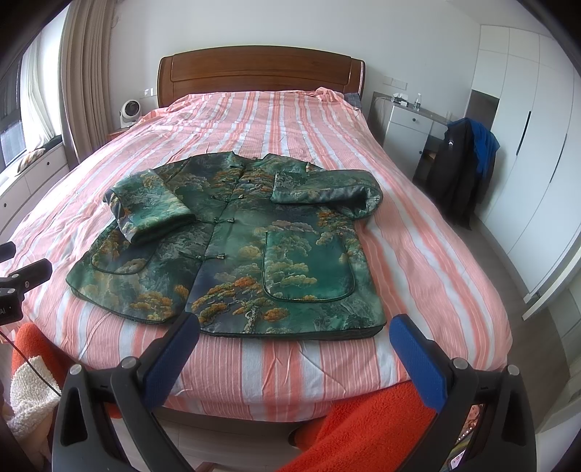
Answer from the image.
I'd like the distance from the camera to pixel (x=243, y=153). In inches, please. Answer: 28.9in.
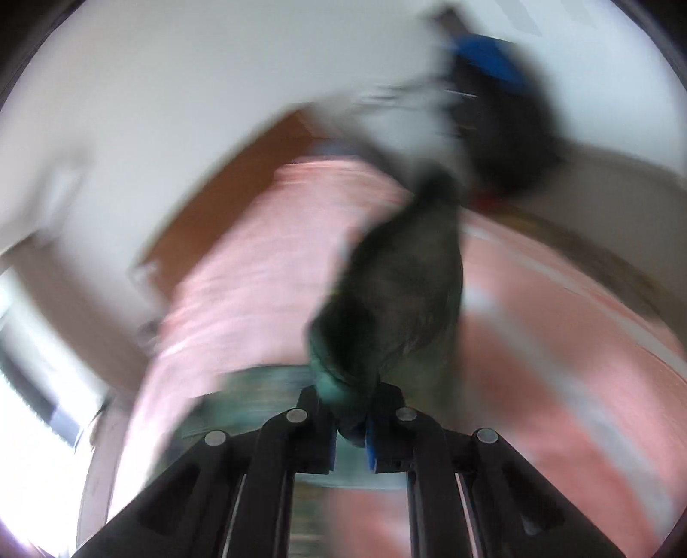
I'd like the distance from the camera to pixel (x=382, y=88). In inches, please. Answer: 59.7in.
